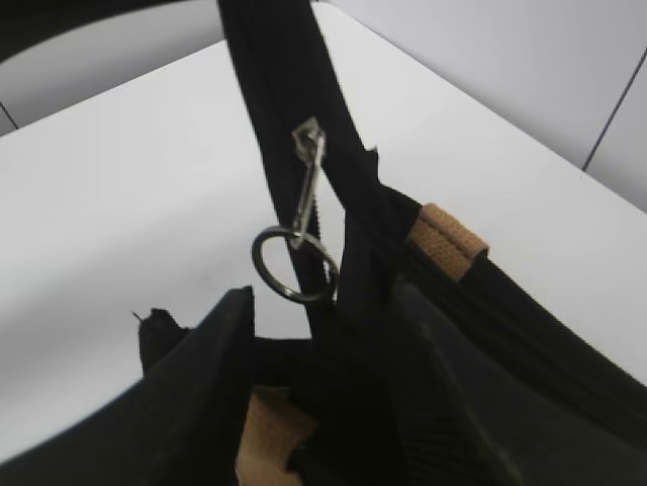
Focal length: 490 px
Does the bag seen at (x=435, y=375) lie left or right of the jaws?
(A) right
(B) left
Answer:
(A) right
